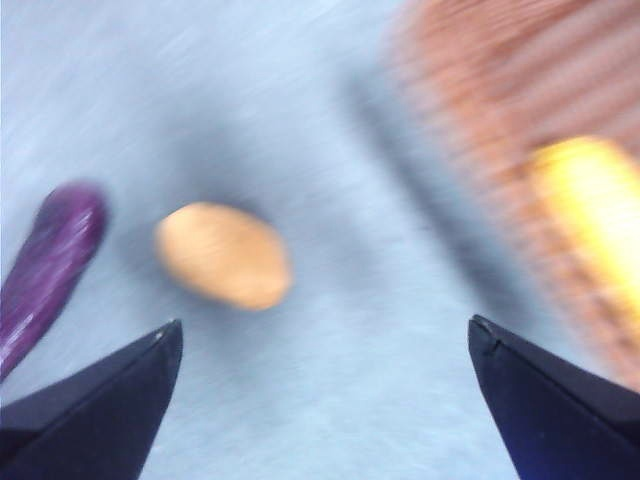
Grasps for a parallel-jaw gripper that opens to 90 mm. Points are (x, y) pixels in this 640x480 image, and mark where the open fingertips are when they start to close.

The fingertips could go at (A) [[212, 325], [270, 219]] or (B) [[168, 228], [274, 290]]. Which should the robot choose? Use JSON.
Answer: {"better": "A", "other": "finger_hits_object"}

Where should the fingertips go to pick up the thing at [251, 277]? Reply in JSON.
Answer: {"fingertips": [[197, 308], [251, 218]]}

